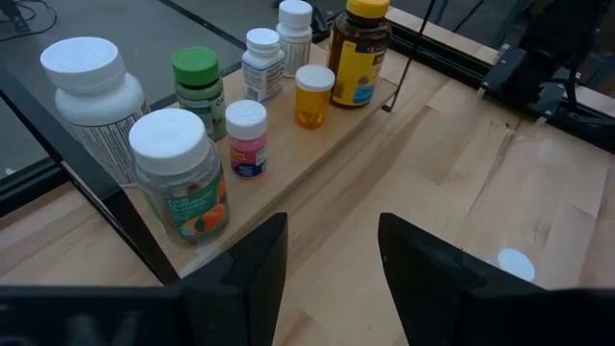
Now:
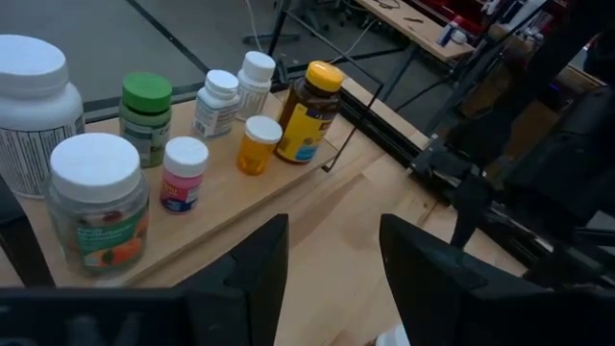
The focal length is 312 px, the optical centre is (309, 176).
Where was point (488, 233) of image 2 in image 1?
[592, 141]
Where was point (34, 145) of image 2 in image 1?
[114, 136]
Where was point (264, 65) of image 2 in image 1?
[301, 11]
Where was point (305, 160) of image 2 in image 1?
[364, 102]
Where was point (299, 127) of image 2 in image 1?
[351, 67]
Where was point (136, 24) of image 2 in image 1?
[173, 19]
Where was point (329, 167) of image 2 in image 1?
[390, 106]
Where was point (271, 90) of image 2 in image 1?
[313, 41]
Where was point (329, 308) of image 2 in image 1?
hidden
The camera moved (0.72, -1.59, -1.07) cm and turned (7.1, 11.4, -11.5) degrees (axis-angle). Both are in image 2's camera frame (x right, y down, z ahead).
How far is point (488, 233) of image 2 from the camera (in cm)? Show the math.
In image 1: (592, 141)
Lens distortion: small
Without the rotation = (592, 141) rotated by (-7.1, -11.4, 11.5) degrees = (494, 226)
Shift in y = 226 − 233 = -7 px, too small to triangulate
Depth ≈ 60.5 cm
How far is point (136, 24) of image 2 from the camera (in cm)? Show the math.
In image 1: (173, 19)
Lens distortion: small
Without the rotation = (173, 19) rotated by (-7.1, -11.4, 11.5) degrees = (136, 21)
Shift in y = 21 − 24 = -3 px, too small to triangulate
Depth ≈ 218.5 cm
